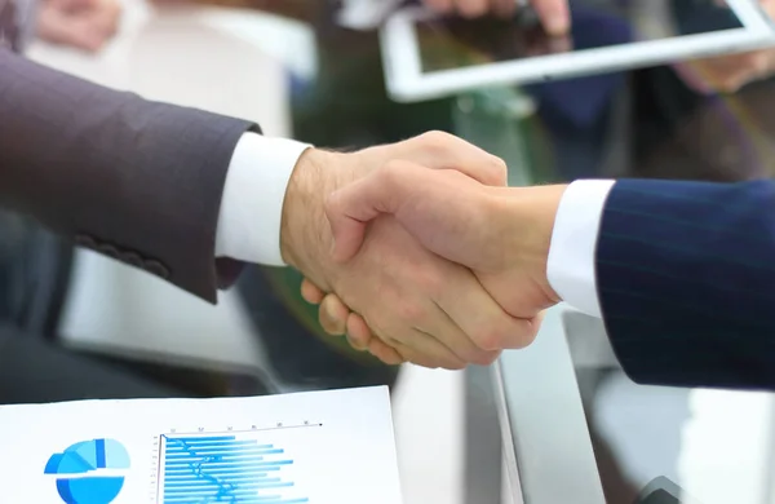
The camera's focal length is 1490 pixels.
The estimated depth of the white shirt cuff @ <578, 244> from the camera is 0.882 m.
